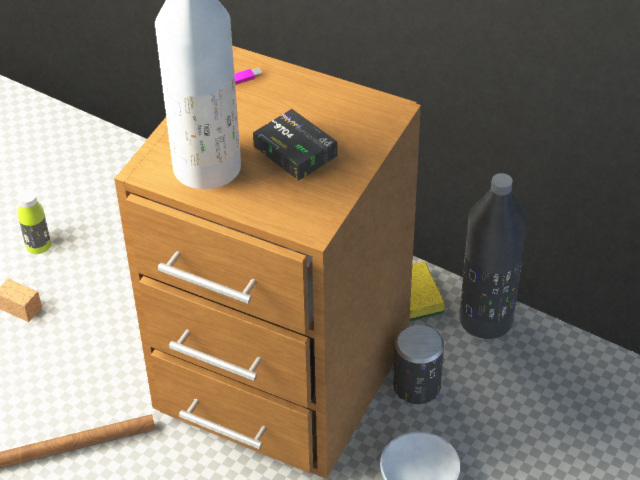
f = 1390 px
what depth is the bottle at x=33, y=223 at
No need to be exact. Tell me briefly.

Depth: 2.3 meters.

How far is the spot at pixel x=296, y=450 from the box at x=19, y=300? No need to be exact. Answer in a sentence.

I get 0.5 meters.

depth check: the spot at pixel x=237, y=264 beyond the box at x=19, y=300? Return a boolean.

False

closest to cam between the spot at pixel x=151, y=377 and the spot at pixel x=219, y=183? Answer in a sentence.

The nearer one is the spot at pixel x=219, y=183.

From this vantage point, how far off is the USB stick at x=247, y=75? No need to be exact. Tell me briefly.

About 1.9 meters from the camera.

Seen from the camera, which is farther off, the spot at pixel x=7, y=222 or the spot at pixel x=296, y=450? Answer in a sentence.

That's the spot at pixel x=7, y=222.

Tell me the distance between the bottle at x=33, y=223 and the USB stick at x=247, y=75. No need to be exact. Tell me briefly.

About 0.6 meters apart.

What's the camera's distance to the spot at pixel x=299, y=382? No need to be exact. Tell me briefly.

1.9 meters from the camera.

